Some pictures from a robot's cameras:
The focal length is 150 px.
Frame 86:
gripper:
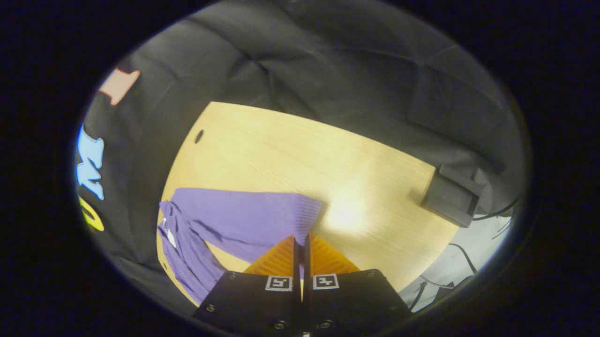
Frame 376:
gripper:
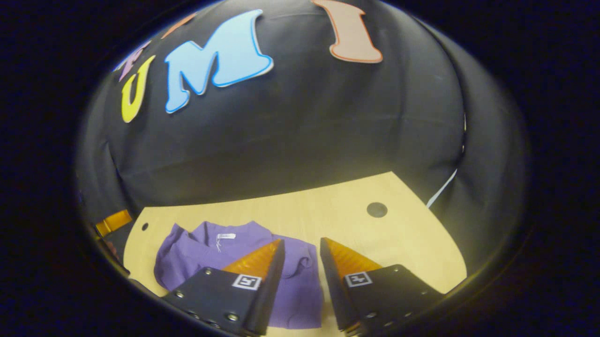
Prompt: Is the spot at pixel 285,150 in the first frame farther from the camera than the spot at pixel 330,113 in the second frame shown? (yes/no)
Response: No

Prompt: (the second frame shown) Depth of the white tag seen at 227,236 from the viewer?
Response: Approximately 0.307 m

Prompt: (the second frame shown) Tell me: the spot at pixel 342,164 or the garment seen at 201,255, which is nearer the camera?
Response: The garment seen at 201,255

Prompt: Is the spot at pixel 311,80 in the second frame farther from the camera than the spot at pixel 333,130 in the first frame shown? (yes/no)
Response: Yes

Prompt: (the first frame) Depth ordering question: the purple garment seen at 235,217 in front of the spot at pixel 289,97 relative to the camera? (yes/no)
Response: Yes

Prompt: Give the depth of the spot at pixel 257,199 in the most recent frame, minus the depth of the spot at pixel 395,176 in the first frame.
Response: 0.296 m

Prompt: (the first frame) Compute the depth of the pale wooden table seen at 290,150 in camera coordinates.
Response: Approximately 0.221 m

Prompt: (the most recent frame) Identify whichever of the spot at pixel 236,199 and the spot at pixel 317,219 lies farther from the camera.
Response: The spot at pixel 236,199

